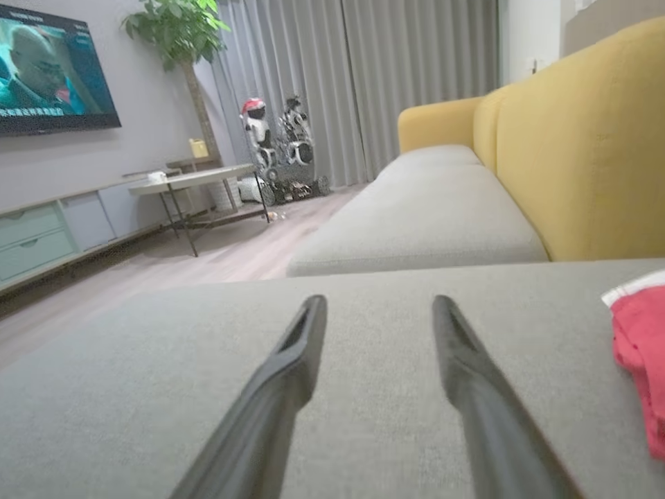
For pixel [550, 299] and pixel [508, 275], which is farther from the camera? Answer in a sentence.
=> It's pixel [508, 275].
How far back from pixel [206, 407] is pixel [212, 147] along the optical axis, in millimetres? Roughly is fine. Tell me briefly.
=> 3152 mm.
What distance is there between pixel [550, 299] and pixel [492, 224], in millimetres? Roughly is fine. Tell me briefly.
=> 397 mm
